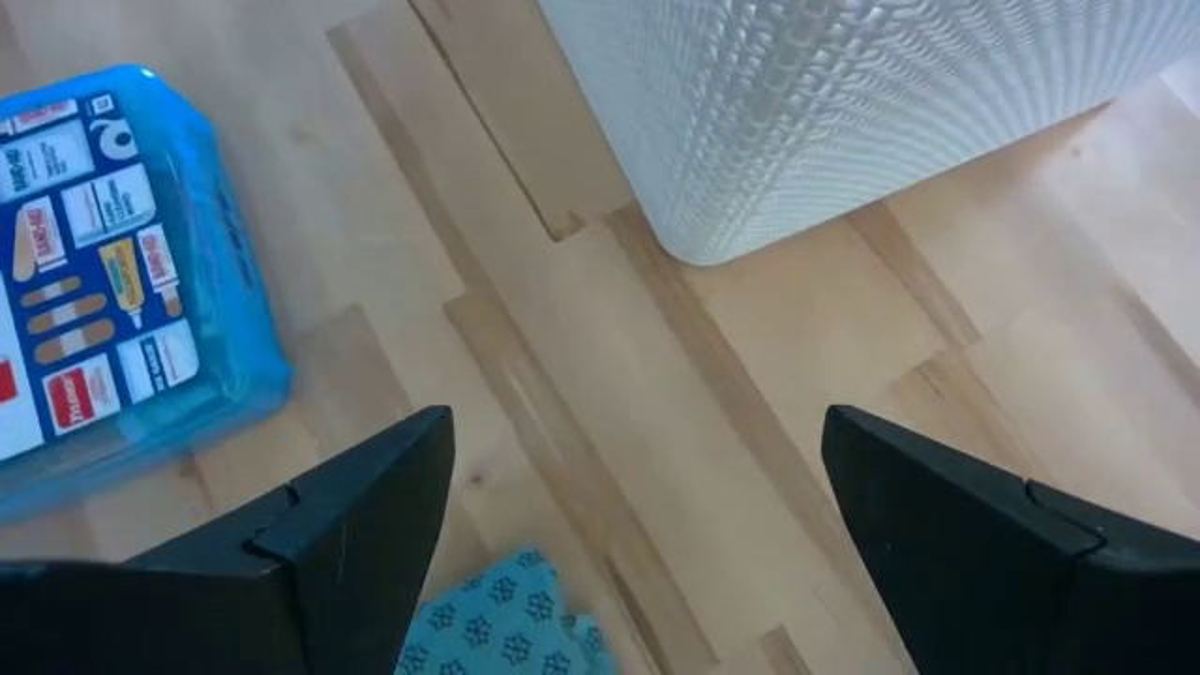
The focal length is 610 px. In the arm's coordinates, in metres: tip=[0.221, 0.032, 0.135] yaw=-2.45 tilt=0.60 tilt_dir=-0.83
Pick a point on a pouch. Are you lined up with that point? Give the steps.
Pouch: at (501, 625)
Spot straight below the gripper: (636, 466)
Offset right in the picture ≈ -0.049 m
Offset up in the picture ≈ -0.056 m
Picture right, in the arm's axes = (cos(yaw), sin(yaw)) = (cos(-2.45), sin(-2.45)) = (-0.770, -0.638)
Picture up, in the arm's axes = (-sin(yaw), cos(yaw)) = (0.638, -0.770)
Move = offset right · picture right + offset up · picture up = -0.049 · (-0.770, -0.638) + (-0.056) · (0.638, -0.770) = (0.002, 0.074) m
New position = tip + move = (0.221, 0.032) + (0.002, 0.074) = (0.223, 0.106) m
Length of the move = √(0.002² + 0.074²) = 0.074 m
Lined up (within 0.02 m)? 0.074 ≥ 0.02, so no
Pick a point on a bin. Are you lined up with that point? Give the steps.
Bin: at (797, 117)
Spot straight below the gripper: (636, 466)
Offset right in the picture ≈ 0.033 m
Offset up in the picture ≈ 0.070 m
Picture right, in the arm's axes = (cos(yaw), sin(yaw)) = (cos(-2.45), sin(-2.45)) = (-0.770, -0.638)
Picture up, in the arm's axes = (-sin(yaw), cos(yaw)) = (0.638, -0.770)
Move = offset right · picture right + offset up · picture up = 0.033 · (-0.770, -0.638) + 0.070 · (0.638, -0.770) = (0.019, -0.075) m
New position = tip + move = (0.221, 0.032) + (0.019, -0.075) = (0.240, -0.043) m
Length of the move = √(0.019² + (-0.075)²) = 0.077 m
Lined up (within 0.02 m)? 0.077 ≥ 0.02, so no
